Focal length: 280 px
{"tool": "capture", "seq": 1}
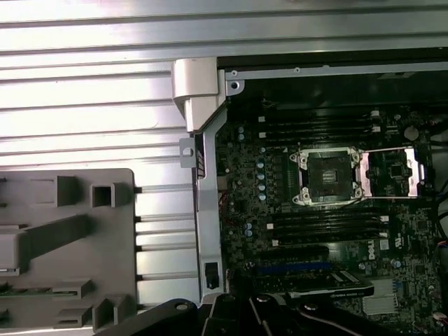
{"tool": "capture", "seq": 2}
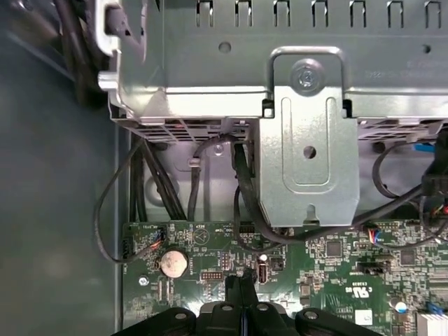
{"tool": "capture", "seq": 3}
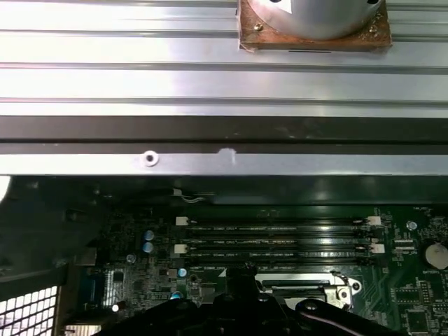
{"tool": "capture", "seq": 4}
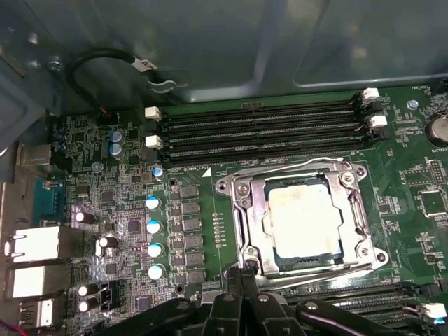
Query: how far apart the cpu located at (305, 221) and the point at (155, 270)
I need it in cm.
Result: 9.5 cm.
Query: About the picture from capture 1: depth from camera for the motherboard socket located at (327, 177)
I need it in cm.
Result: 36.3 cm.
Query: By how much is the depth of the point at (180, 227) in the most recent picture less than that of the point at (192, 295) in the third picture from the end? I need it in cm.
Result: 3.7 cm.
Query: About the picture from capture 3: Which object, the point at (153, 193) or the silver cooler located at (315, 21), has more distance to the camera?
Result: The silver cooler located at (315, 21).
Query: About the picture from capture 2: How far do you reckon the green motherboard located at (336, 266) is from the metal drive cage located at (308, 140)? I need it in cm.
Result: 12.8 cm.
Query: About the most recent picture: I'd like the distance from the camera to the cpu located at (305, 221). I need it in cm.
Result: 17.2 cm.
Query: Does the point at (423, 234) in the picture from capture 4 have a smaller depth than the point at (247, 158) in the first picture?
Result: Yes.
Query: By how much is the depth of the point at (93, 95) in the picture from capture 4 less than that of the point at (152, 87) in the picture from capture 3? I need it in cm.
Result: 9.8 cm.
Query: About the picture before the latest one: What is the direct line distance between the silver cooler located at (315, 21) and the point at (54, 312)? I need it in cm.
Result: 31.9 cm.
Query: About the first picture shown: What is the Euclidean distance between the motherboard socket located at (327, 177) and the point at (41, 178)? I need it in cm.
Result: 36.1 cm.
